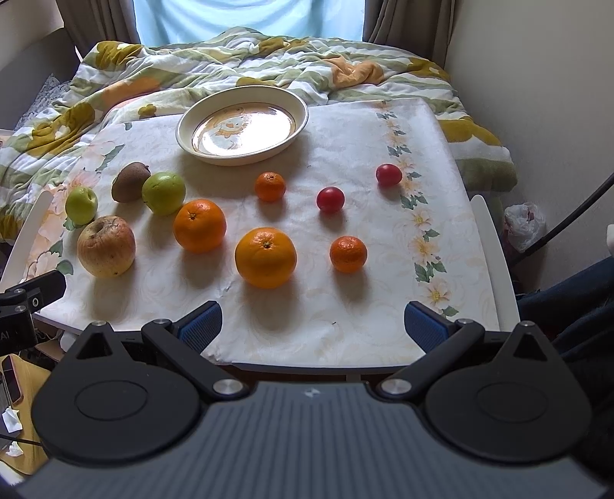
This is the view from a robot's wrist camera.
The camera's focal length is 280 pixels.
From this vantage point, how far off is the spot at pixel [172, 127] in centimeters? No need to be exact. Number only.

42

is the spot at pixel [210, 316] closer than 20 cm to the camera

Yes

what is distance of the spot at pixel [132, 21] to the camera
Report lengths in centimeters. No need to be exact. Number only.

98

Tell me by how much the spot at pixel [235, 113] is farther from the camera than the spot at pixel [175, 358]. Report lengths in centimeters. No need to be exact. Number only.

37

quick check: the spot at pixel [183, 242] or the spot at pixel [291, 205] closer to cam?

spot at pixel [183, 242]

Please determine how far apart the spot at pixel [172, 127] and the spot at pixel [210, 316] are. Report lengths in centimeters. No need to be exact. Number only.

43

